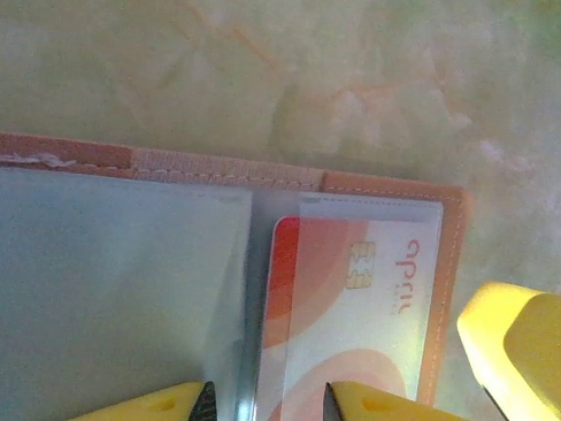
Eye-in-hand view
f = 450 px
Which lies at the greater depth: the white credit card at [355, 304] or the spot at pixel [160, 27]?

Looks like the white credit card at [355, 304].

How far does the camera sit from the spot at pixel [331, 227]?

Maybe 9.9 cm.

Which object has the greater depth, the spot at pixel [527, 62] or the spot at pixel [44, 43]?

It's the spot at pixel [527, 62].

